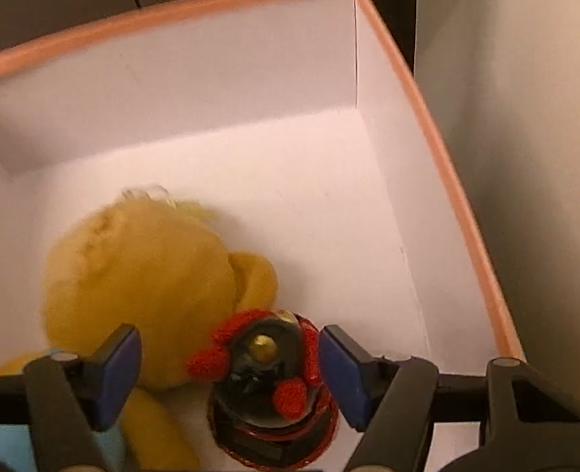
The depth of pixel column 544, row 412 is 79 mm.
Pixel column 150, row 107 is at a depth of 307 mm.
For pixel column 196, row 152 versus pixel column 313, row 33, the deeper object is pixel column 196, row 152.
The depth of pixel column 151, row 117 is 313 mm.
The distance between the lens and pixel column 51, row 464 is 57 mm.
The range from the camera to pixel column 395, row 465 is 64 mm.
